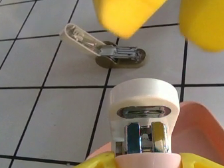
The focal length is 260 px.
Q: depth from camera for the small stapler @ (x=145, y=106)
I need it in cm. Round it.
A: 9 centimetres
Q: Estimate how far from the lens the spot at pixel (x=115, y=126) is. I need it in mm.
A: 99 millimetres
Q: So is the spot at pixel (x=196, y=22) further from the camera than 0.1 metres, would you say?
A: No
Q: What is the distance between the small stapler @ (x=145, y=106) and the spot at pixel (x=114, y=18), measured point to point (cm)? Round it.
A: 4 centimetres
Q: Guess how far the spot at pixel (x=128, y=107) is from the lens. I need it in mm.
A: 91 millimetres
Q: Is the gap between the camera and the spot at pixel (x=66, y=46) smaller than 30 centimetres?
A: No
